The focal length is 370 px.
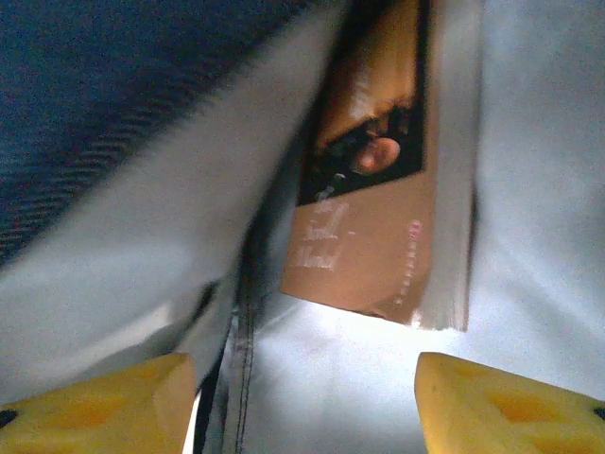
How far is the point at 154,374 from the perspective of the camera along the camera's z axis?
3.08 inches

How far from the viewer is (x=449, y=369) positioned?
7.9 cm

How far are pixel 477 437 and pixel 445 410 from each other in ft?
0.04

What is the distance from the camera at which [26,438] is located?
57 millimetres

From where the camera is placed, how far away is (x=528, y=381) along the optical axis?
0.07 meters

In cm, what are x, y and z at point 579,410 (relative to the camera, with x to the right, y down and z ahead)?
(4.8, 3.1, 6.3)

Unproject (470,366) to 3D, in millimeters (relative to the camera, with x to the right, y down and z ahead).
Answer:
(37, 30, 82)

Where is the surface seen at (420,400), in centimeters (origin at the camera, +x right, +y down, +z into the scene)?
(2.9, 4.2, 9.1)

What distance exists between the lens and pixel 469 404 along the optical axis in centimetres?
6.6

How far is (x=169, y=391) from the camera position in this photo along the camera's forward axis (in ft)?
0.25

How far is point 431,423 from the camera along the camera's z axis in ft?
0.27

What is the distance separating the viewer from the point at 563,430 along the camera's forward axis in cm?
5.8

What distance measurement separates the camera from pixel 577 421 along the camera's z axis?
6.1 cm
